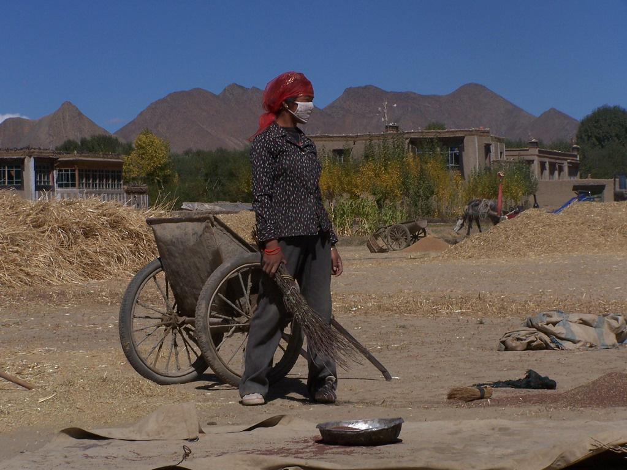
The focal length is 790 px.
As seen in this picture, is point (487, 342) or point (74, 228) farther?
point (74, 228)

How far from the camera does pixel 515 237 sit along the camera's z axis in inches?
677

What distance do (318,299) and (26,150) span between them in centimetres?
4972

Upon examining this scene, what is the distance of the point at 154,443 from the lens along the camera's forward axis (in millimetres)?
3467

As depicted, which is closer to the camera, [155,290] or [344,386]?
[344,386]

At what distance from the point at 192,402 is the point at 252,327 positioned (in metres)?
0.90

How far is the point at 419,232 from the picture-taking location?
2302 cm

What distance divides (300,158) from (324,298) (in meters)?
0.84

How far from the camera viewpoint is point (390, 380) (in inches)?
199

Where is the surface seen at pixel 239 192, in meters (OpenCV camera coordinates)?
(-5.33, -3.08, 57.47)

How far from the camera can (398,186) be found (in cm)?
3147

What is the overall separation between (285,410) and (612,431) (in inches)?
79.0

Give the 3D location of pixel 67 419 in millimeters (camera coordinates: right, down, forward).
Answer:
(-1317, 991, 4254)

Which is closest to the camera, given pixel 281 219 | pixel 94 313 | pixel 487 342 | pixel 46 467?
pixel 46 467

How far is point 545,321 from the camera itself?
20.6ft

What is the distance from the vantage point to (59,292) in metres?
11.4

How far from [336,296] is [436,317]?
2394mm

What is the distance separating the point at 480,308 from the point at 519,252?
8293 millimetres

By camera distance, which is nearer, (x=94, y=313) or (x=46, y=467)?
(x=46, y=467)

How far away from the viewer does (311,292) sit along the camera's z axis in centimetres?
467

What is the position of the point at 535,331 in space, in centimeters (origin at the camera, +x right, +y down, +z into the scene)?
(174, 76, 622)

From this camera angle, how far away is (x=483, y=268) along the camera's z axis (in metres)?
14.1

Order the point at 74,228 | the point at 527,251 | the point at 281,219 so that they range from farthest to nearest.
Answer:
1. the point at 527,251
2. the point at 74,228
3. the point at 281,219
